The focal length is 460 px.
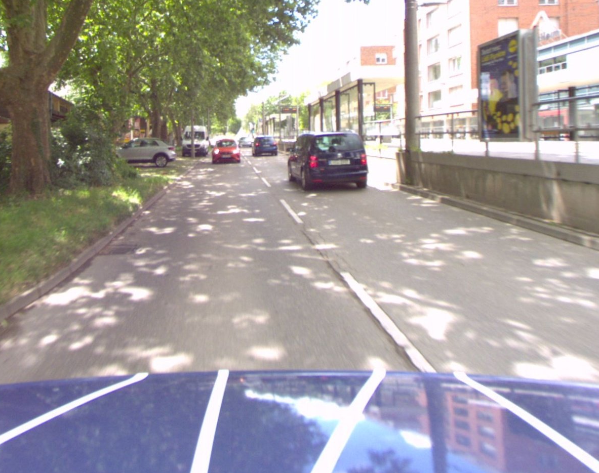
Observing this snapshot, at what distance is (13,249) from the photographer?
542 cm

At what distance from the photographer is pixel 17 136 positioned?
29.3 feet

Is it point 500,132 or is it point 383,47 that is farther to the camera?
point 383,47

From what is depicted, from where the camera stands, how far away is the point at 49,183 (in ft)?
31.5

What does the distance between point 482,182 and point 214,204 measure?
6001 millimetres

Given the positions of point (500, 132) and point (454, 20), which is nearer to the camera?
point (500, 132)

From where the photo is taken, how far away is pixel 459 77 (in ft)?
140

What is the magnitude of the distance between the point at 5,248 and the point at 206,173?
15.3m

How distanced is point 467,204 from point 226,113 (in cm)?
6428

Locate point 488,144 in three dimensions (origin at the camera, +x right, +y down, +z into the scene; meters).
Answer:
(3.40, -1.76, 9.04)

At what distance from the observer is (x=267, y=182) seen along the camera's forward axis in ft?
55.7

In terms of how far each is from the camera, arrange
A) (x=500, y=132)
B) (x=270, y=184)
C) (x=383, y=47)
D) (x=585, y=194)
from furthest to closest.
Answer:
(x=383, y=47), (x=270, y=184), (x=500, y=132), (x=585, y=194)

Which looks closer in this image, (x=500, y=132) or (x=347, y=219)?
(x=500, y=132)

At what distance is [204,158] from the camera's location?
3349 cm

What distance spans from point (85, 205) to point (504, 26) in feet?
139

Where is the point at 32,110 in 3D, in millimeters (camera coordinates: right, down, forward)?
(-5799, -2629, 8863)

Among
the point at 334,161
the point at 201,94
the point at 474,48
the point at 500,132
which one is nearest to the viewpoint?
the point at 500,132

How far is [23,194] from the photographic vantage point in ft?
29.9

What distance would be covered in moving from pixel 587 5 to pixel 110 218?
47.1 metres

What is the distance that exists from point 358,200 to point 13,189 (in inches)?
317

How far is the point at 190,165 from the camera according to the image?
2649 cm

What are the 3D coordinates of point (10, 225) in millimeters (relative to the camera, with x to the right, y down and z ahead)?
(-4473, -123, 6611)

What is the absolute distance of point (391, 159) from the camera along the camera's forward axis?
13822 mm
